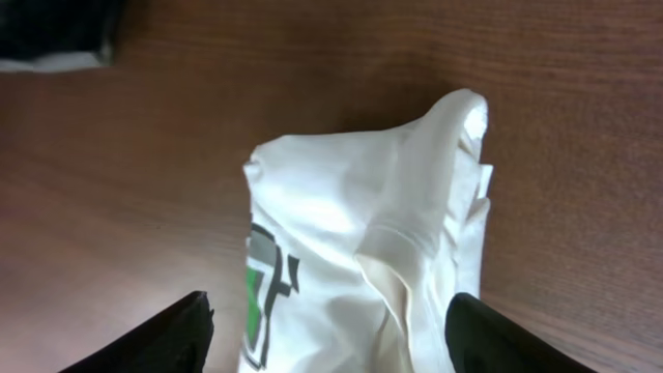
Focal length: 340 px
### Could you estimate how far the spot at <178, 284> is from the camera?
31.4 cm

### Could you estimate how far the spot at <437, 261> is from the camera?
15.7 cm

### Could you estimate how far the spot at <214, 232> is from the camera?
30.0 cm

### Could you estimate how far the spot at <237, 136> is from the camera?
29.3 cm

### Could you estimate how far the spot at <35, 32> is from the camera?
32.4 cm

